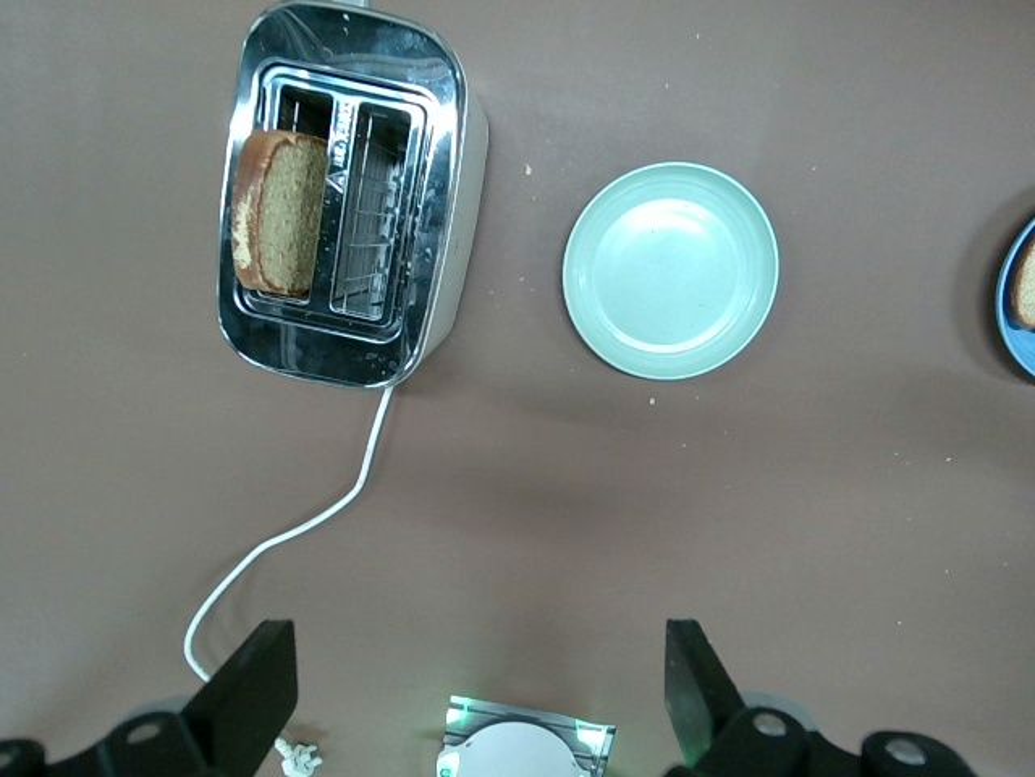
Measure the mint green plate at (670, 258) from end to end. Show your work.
Real size ≈ 19.8 cm
Opposite edges: (593, 349), (748, 193)
Apparent size = √((748 − 593)² + (349 − 193)²) = 220 px
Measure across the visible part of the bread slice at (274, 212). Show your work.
Real size ≈ 9.9 cm
Opposite edges: (265, 289), (285, 132)
Apparent size = √((285 − 265)² + (289 − 132)²) = 158 px
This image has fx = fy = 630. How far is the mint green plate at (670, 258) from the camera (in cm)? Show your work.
Depth = focal length × real size ÷ apparent size = 630 × 19.8 ÷ 220 = 56.7 cm
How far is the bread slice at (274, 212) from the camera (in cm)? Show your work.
Depth = focal length × real size ÷ apparent size = 630 × 9.9 ÷ 158 = 39.5 cm
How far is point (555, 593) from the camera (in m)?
0.691
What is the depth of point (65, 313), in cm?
62.9
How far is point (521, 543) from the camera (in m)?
0.677
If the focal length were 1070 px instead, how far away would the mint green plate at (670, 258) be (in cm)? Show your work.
Depth = focal length × real size ÷ apparent size = 1070 × 19.8 ÷ 220 = 96.3 cm
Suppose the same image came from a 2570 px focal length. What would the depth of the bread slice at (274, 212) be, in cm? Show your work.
Depth = focal length × real size ÷ apparent size = 2570 × 9.9 ÷ 158 = 161.0 cm
